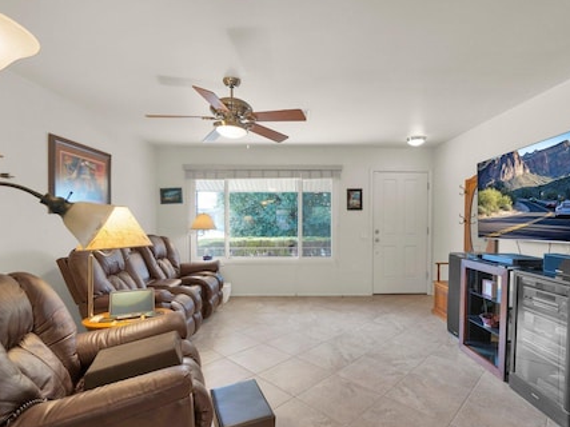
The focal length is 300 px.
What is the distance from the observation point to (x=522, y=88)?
8.29 ft

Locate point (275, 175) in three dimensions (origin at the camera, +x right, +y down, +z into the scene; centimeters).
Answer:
(-13, -60, 477)

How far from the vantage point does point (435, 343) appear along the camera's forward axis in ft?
9.54

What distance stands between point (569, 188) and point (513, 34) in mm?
1134

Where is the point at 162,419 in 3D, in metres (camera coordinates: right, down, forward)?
(-0.49, 0.83, 1.19)

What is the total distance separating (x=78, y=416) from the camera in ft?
3.62

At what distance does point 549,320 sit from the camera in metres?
1.89

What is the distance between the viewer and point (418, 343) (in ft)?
9.59

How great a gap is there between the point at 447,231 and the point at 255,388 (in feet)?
12.0

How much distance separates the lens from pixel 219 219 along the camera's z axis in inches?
195

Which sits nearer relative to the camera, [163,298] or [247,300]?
[163,298]

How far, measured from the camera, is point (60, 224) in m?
2.96

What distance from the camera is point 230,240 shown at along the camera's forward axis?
16.2 ft

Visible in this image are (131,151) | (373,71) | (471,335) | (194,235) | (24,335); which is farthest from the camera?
(194,235)

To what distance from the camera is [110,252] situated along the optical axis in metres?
3.19

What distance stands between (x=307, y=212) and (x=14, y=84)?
3651 millimetres

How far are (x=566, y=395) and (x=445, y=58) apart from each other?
234 cm

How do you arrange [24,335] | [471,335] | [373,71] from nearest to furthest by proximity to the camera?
[24,335]
[373,71]
[471,335]

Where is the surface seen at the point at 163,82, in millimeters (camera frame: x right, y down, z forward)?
(-1001, -1089, 2551)

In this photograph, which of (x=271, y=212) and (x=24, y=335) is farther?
(x=271, y=212)

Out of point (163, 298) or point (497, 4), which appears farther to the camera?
point (163, 298)

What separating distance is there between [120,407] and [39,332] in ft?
2.77

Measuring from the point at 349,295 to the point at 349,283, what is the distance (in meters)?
0.20
